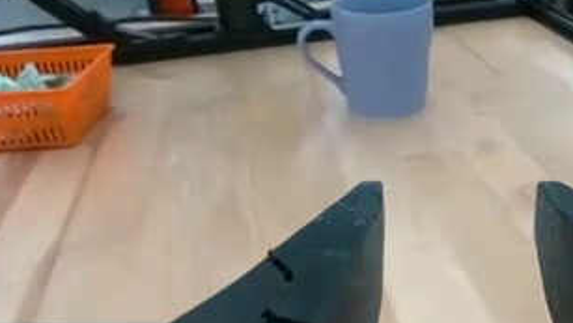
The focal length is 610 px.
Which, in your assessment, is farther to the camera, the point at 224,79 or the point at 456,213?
the point at 224,79

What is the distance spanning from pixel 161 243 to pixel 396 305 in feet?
0.528

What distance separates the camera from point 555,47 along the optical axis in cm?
62.4

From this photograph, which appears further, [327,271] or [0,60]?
[0,60]

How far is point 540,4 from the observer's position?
0.709 metres

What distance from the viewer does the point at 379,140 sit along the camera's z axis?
489mm

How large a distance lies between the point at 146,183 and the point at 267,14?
34.3 cm

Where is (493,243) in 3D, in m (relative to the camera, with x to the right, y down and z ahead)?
(0.126, 0.050, 0.356)

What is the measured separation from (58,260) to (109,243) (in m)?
0.029

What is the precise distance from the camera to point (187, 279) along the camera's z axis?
0.373m

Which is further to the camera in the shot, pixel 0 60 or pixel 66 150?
pixel 0 60

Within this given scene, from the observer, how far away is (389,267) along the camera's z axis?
354mm

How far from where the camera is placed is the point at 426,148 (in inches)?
18.36

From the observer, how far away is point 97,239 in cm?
42.1

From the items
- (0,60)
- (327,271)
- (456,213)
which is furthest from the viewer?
(0,60)

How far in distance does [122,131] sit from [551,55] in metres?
0.437

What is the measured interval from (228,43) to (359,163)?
322 mm

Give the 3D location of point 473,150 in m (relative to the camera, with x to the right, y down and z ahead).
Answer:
(0.146, -0.008, 0.457)

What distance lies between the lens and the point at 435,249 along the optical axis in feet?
1.187

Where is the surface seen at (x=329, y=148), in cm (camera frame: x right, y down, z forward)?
(3.6, -1.1, 48.7)

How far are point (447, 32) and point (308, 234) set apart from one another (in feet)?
2.211

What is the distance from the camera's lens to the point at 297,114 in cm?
55.2

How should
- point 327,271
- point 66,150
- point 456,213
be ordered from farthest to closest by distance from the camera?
point 66,150
point 456,213
point 327,271
